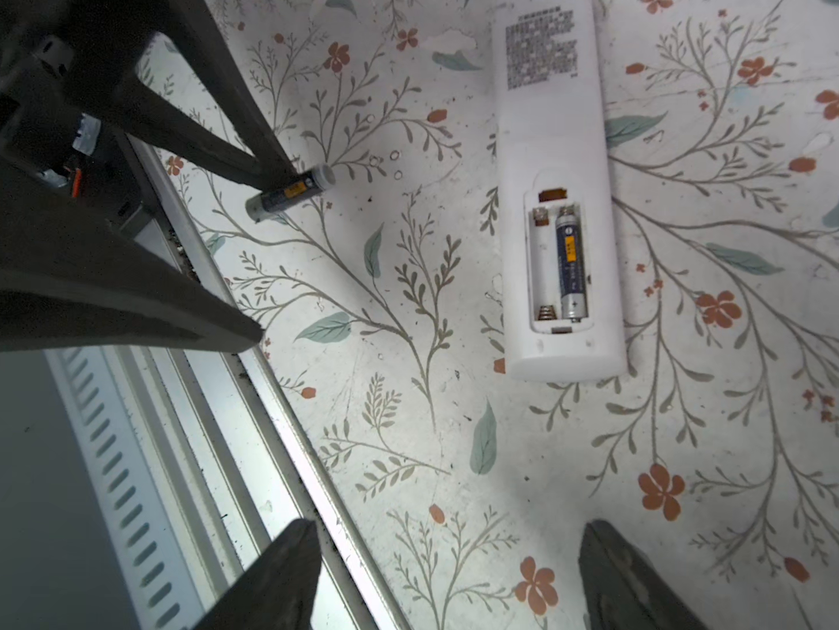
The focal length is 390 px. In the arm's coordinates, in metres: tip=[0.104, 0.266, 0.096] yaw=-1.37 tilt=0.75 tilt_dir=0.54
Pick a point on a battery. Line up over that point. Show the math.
Battery: pixel (567, 228)
Going straight down, the gripper lands at: (501, 487)
Offset right in the picture ≈ 0.036 m
Offset up in the picture ≈ 0.100 m
Picture right, in the arm's axes = (cos(yaw), sin(yaw)) = (cos(-1.37), sin(-1.37)) = (0.199, -0.980)
Picture up, in the arm's axes = (-sin(yaw), cos(yaw)) = (0.980, 0.199)
Move = offset right × picture right + offset up × picture up = 0.036 × (0.199, -0.980) + 0.100 × (0.980, 0.199) = (0.105, -0.015) m
Goal = tip + move = (0.104, 0.266) + (0.105, -0.015) = (0.209, 0.251) m
Length of the move = √(0.105² + (-0.015)²) = 0.106 m
Lined up before moving (within 0.02 m)? 0.106 ≥ 0.02, so no
